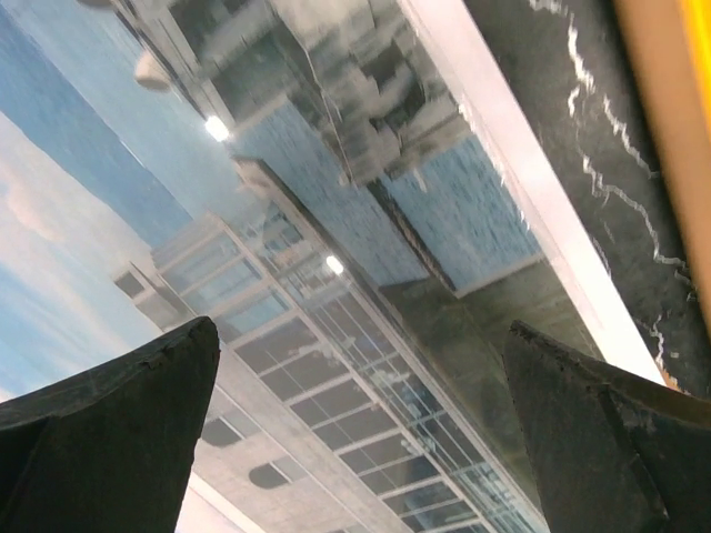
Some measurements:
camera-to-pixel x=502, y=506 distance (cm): 22.5
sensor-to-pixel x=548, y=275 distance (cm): 16.2
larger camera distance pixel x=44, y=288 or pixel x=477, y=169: pixel x=44, y=288
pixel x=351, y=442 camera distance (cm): 21.5
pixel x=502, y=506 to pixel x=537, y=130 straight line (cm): 17.7
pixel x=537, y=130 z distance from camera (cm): 14.3
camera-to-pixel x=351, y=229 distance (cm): 16.3
